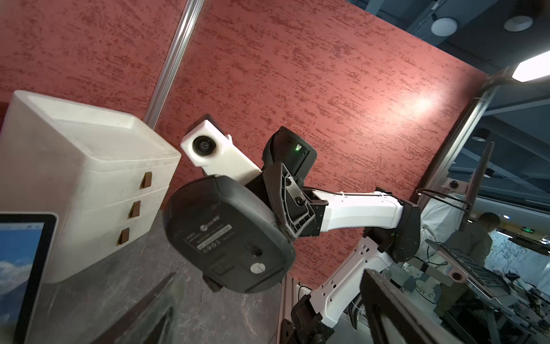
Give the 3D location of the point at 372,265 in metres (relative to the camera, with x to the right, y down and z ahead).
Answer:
(0.209, 0.186, 0.404)

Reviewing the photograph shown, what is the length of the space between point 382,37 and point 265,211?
32.16 inches

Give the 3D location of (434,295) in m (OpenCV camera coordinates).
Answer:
(0.899, 0.648, 1.072)

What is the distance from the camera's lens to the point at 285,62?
71.5 cm

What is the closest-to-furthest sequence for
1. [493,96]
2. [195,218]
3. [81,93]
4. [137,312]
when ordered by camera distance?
[137,312] → [195,218] → [81,93] → [493,96]

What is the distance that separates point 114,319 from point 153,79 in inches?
27.34

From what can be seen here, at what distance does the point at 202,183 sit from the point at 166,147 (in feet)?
1.78

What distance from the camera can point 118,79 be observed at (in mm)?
595

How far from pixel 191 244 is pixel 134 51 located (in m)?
0.73

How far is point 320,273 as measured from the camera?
767 millimetres

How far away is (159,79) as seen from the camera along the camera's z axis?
2.424 feet

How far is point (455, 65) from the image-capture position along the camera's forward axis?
662 mm

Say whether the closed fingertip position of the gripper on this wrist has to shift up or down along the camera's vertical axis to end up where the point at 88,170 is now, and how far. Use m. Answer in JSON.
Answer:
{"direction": "up", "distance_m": 0.051}

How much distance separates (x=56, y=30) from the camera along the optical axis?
41.8 centimetres

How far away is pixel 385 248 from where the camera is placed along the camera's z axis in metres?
0.40

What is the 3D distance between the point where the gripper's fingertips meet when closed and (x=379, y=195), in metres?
0.39

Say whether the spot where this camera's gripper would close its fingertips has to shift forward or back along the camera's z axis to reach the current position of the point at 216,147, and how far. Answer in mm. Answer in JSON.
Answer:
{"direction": "forward", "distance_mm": 98}

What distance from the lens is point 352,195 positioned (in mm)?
367

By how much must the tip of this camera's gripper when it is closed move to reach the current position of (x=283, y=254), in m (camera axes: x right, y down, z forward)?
(0.007, 0.002, 0.033)

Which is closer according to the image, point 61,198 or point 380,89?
point 61,198

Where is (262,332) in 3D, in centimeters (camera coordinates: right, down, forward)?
(-2.7, 39.2, 50.0)

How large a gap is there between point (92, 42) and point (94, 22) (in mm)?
44

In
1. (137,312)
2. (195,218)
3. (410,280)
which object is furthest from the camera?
(410,280)

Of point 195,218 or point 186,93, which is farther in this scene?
point 186,93

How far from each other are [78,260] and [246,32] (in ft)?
2.59

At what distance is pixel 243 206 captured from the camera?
112 mm
